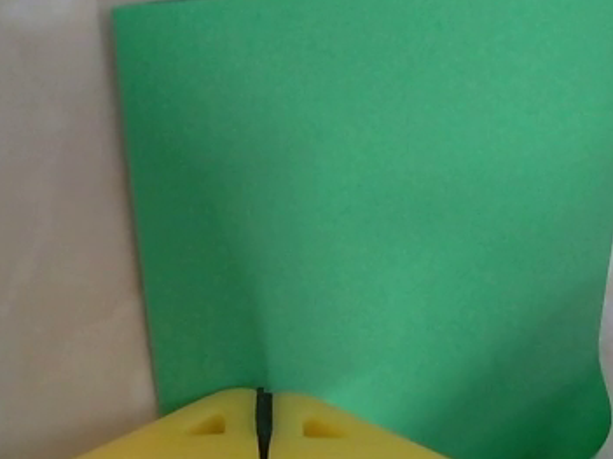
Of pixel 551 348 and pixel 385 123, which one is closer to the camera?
pixel 385 123

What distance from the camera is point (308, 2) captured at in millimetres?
80

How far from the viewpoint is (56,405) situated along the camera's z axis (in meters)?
0.08

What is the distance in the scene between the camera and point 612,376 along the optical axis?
0.513 ft

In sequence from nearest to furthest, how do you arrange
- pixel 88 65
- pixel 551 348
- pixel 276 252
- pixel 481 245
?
pixel 88 65 < pixel 276 252 < pixel 481 245 < pixel 551 348

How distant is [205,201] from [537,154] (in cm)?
6.1

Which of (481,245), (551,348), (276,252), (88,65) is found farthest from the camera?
(551,348)

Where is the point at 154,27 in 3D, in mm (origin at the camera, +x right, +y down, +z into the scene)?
(-16, -21, 70)

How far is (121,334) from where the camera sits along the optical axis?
0.265 feet

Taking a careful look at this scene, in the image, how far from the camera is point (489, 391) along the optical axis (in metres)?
0.13

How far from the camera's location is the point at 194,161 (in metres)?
0.08

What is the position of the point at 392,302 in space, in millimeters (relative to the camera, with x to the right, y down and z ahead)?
(13, 11, 106)

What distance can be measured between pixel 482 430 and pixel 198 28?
0.09 metres

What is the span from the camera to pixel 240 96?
79 millimetres

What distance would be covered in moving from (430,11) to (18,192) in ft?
0.19

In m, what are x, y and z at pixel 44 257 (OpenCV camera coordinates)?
(-0.028, 0.003, 0.072)

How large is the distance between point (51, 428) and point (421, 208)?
0.06 m

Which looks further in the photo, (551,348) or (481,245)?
(551,348)

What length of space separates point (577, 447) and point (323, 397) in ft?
0.26

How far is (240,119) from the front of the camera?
8.0 centimetres

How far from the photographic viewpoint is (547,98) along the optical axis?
11.2cm

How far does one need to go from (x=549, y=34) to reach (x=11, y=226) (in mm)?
84
